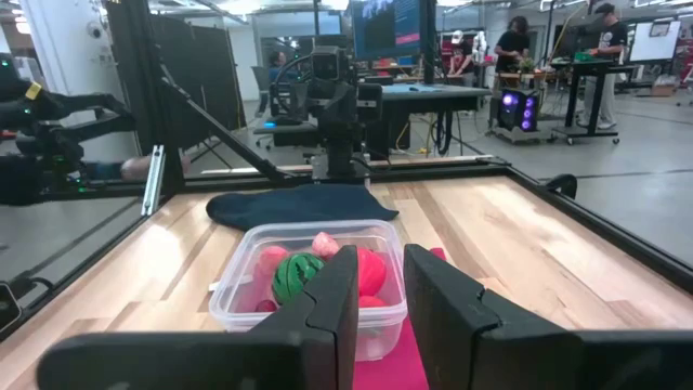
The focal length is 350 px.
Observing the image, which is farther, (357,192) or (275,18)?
(275,18)

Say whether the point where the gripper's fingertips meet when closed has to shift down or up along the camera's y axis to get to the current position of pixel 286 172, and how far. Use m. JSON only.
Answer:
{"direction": "up", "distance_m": 0.072}

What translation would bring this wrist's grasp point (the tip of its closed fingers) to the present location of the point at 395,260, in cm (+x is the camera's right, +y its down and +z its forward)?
(3.9, 4.5, 24.1)

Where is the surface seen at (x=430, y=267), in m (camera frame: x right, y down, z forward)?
(0.021, 0.018, 0.089)

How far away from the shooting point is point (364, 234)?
415 millimetres

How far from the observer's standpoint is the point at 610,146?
12.349 ft

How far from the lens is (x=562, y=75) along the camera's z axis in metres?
3.898

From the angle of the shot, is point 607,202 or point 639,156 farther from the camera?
point 639,156

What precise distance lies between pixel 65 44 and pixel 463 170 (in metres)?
3.843

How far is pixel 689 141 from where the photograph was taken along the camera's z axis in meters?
3.779

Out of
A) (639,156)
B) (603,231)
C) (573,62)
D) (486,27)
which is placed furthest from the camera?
(486,27)

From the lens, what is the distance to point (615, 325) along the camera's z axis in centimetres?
33.9

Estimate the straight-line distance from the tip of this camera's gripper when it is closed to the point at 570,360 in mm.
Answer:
69

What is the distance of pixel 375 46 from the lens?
116.3 centimetres

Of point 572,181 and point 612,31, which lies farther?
point 612,31

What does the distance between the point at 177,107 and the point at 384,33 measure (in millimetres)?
709

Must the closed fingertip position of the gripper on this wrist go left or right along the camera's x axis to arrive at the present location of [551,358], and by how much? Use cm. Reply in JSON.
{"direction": "right", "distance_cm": 1.6}

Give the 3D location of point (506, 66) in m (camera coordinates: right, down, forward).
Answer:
(1.818, -1.482, 3.964)

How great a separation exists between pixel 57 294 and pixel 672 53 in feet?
19.190

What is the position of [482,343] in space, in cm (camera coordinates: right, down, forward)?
(2.4, 2.6, 6.2)

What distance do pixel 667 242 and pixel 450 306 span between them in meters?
2.689

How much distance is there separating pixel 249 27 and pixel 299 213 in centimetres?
390.9

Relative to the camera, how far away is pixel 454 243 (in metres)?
0.502

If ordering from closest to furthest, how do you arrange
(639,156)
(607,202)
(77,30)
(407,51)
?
(407,51) → (607,202) → (77,30) → (639,156)

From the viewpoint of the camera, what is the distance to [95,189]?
0.749 metres

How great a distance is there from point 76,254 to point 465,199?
2.117 ft

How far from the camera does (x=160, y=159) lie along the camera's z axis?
0.701 meters
